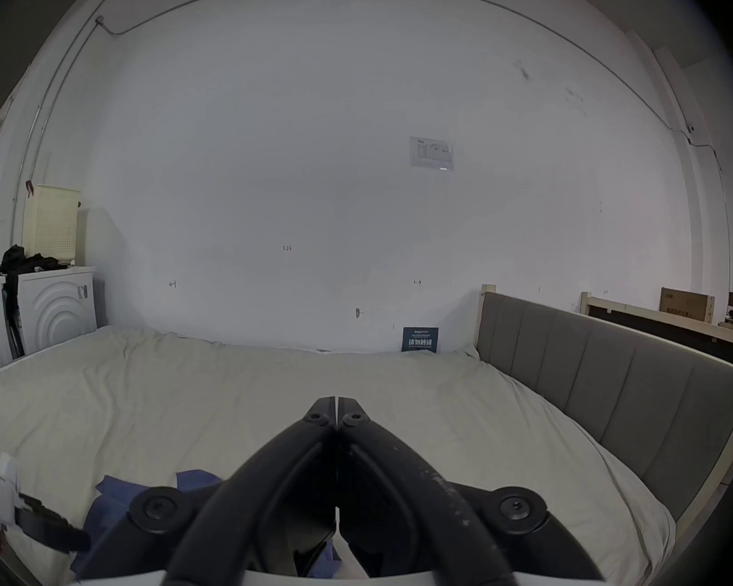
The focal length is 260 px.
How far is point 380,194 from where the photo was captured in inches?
44.10

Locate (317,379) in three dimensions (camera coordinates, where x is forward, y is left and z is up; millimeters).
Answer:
(822, 162, -294)

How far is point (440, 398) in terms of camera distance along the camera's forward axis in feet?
2.370

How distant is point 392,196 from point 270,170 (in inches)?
23.04

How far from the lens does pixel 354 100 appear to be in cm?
104.7

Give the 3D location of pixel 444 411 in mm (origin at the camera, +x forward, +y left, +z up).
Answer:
(650, -221, -327)

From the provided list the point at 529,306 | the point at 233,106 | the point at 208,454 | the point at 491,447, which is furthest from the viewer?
the point at 233,106

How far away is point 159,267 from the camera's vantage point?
1.061 meters

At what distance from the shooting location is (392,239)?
1.149 meters

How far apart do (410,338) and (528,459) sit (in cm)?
81.8

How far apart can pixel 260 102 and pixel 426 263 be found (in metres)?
1.177

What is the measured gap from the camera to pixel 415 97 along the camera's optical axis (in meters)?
1.067

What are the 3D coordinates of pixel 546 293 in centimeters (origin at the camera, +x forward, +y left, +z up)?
(125.0, -103.4, -0.9)

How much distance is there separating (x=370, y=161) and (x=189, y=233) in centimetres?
95.9

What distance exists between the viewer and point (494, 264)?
3.949ft

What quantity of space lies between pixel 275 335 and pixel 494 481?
3.436ft

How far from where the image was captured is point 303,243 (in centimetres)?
111.7

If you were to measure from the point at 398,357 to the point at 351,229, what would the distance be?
602mm

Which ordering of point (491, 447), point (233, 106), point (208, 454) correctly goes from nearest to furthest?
point (208, 454), point (491, 447), point (233, 106)

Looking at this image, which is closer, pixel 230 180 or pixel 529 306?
pixel 529 306

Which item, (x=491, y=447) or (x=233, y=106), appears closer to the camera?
(x=491, y=447)

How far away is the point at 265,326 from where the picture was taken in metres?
1.142

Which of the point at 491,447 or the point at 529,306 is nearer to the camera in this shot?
the point at 491,447
